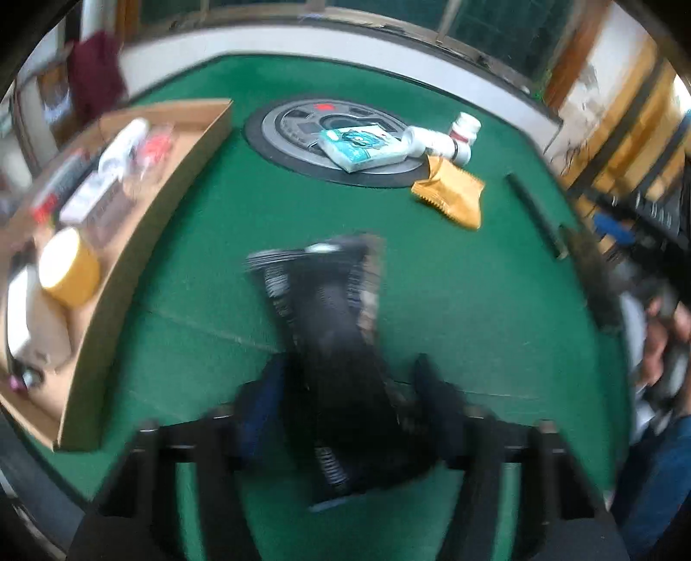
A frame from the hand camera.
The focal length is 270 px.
which is nearer, the surface at (237, 228) or the surface at (376, 430)
The surface at (376, 430).
What is the depth separation between the surface at (361, 159) and the surface at (442, 78), the farther of the two in cm?
Approximately 69.8 centimetres.
I'd like the distance from the camera to the surface at (242, 433). (in cm)
Approximately 6.8 centimetres.
